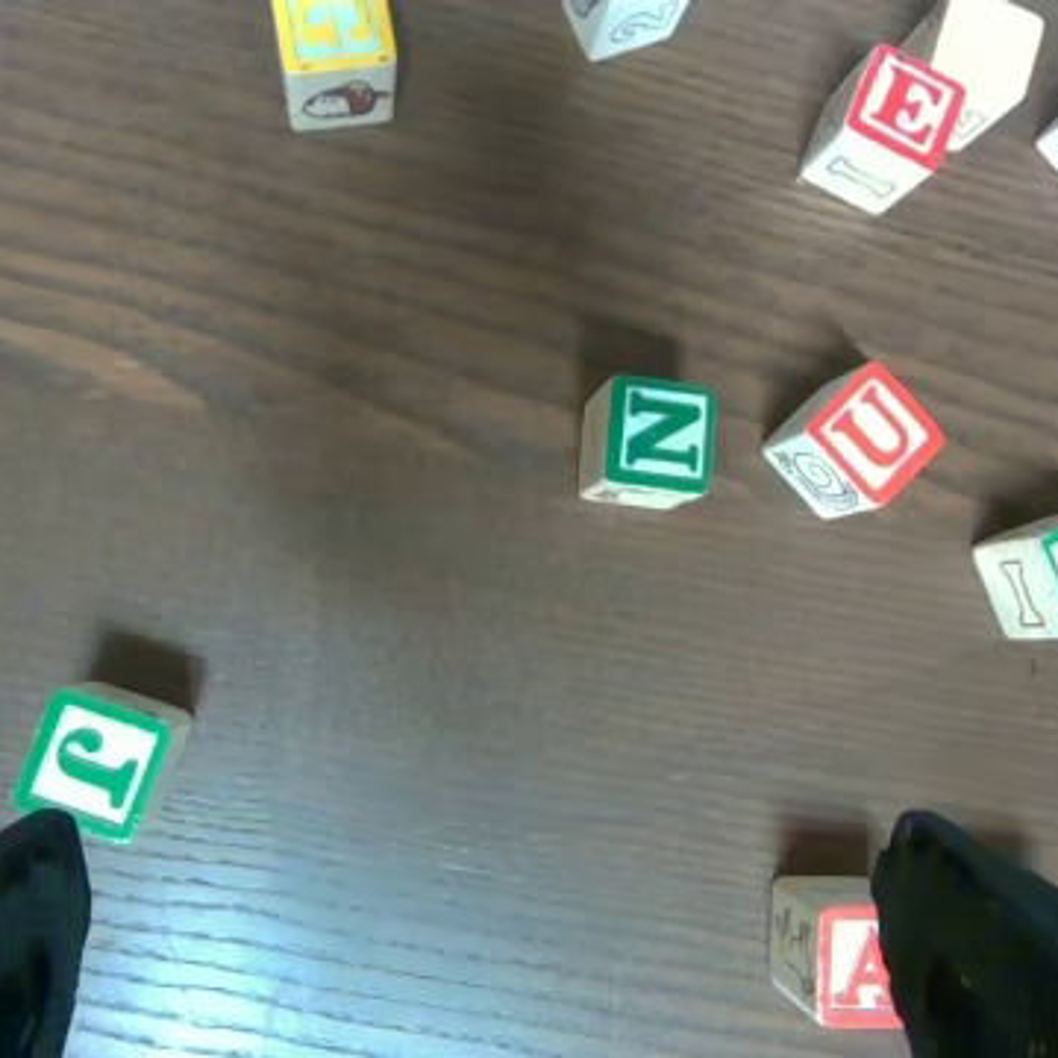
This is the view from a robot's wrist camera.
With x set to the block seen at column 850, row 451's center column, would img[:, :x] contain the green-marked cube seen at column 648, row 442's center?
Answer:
yes
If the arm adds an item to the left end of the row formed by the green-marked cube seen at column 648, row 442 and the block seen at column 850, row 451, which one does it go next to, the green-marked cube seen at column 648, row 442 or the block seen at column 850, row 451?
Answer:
the green-marked cube
